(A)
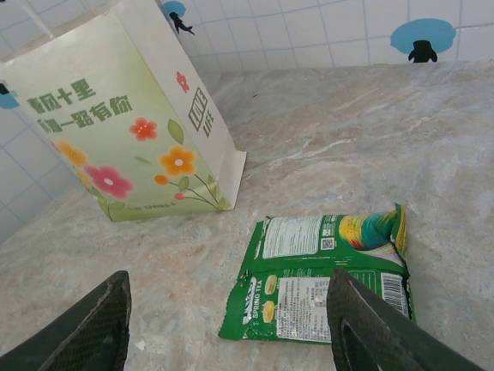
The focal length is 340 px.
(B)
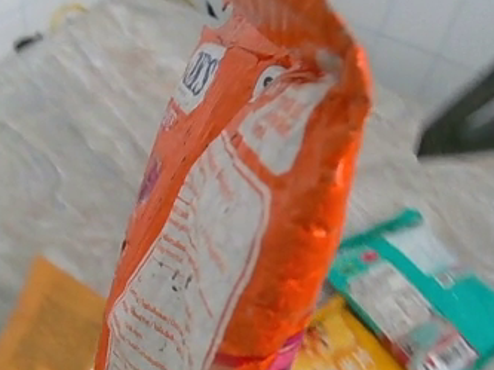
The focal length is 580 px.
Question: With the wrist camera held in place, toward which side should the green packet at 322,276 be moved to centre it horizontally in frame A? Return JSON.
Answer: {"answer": "left"}

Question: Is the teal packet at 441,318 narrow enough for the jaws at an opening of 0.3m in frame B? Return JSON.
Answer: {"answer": true}

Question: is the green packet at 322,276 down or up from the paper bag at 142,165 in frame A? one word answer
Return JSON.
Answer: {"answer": "down"}

